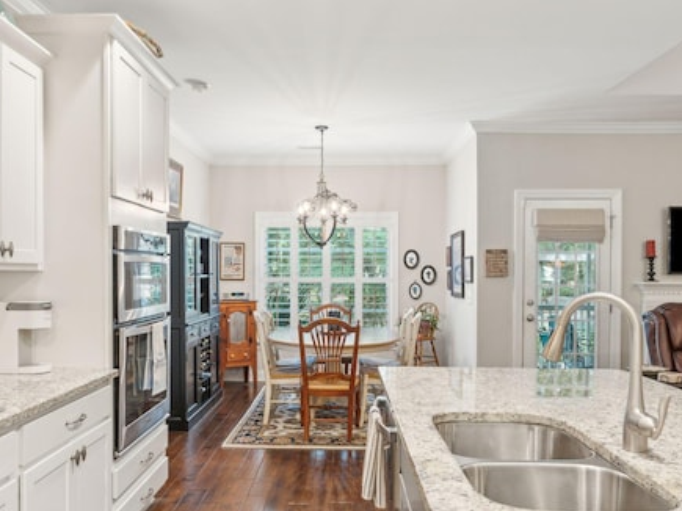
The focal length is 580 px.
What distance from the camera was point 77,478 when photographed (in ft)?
7.28

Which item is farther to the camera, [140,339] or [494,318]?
[494,318]

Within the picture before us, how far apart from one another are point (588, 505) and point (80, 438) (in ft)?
6.04

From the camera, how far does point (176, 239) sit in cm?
488

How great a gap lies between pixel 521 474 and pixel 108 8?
2.99 m

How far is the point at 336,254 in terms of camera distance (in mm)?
7018

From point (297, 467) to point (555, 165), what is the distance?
11.3 feet

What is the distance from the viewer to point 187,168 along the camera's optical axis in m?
6.00

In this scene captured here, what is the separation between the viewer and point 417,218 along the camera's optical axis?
697 cm

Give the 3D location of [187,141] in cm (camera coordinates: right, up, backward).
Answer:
(-156, 115, -590)

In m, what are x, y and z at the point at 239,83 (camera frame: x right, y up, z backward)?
(-0.73, 1.23, -4.19)

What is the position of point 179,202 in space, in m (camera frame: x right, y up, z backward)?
(-1.53, 0.49, -5.48)

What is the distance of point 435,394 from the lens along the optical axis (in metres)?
2.04

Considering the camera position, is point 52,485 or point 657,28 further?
point 657,28

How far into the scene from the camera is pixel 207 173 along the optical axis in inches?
271

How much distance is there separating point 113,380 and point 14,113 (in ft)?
3.90

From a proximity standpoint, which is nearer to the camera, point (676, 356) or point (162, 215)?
point (162, 215)

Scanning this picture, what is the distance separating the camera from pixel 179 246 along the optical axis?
4853 millimetres

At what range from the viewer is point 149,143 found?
120 inches

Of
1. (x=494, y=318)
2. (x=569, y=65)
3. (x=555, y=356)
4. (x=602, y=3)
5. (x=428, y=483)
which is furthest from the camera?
(x=494, y=318)

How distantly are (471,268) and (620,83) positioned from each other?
1974 mm

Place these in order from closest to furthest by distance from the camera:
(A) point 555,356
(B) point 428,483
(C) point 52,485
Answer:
1. (B) point 428,483
2. (A) point 555,356
3. (C) point 52,485

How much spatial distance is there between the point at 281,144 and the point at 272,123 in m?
0.92
